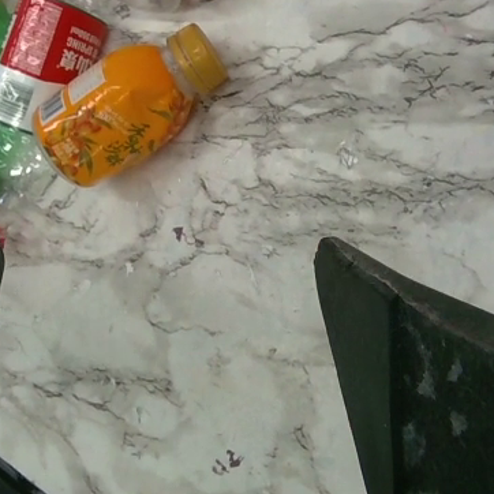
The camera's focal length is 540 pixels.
* **the orange-labelled bottle at <113, 116> width (real):** 0.062 metres
* **the orange-labelled bottle at <113, 116> tip-to-tip length:** 0.117 metres
